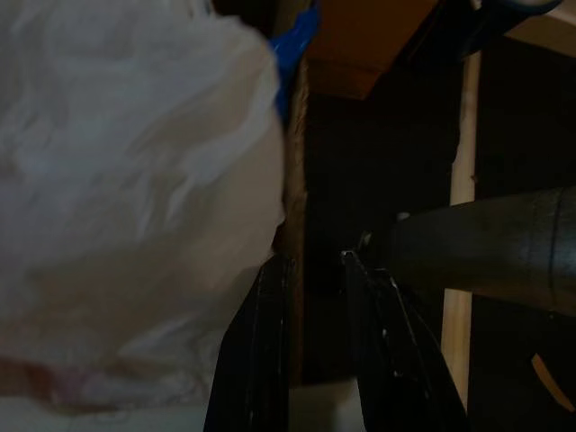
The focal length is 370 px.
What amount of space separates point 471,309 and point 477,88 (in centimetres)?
52.4

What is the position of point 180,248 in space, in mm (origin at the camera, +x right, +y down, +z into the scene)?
(-29, 9, 94)

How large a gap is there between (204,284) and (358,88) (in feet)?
2.598

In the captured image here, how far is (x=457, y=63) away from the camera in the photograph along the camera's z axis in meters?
0.875

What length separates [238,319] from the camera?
0.089 m

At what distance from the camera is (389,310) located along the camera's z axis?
0.262 ft

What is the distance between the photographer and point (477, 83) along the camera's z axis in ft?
2.945

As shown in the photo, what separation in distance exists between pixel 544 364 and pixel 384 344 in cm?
90.6

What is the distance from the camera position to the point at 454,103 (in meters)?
0.865

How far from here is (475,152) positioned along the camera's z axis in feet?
2.800

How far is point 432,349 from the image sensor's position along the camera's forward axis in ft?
0.234

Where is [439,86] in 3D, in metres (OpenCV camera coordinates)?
(0.342, -0.296, 0.860)

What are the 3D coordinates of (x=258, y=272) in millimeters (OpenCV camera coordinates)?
(-10, 17, 105)

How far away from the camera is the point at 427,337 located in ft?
0.241

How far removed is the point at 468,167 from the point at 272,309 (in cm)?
86.8

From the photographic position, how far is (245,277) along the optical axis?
10.4cm
